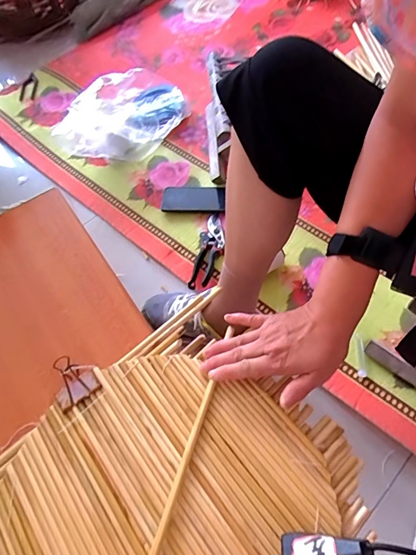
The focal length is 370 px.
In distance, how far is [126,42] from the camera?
4.086 ft

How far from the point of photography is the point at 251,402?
1.389 ft

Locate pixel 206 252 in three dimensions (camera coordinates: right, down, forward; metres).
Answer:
(-0.003, -0.053, 0.806)

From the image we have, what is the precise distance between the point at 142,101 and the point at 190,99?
144 mm

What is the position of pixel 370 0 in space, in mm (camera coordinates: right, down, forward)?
(122, -207, 278)

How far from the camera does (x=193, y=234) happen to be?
0.849 metres

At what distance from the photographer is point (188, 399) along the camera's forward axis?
0.432 m

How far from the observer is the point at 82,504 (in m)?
0.387

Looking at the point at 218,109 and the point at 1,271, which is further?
the point at 218,109

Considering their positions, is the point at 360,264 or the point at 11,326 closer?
the point at 360,264

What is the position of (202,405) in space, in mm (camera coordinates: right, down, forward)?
(-6, 144, 421)

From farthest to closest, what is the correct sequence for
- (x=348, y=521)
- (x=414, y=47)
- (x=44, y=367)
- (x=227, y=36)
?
(x=227, y=36) > (x=44, y=367) > (x=348, y=521) > (x=414, y=47)

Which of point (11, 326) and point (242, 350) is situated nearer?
point (242, 350)

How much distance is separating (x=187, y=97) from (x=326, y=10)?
0.624m

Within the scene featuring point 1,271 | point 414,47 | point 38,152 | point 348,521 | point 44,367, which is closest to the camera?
point 414,47

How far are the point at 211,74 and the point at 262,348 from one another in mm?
729

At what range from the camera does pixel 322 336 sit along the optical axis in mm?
394

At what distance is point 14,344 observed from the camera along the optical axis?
50.6 cm

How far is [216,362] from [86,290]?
0.230 metres

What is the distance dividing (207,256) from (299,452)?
0.481m

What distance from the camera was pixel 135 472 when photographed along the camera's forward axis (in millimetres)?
399

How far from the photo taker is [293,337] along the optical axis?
0.404 meters

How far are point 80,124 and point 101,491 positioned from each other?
2.612ft
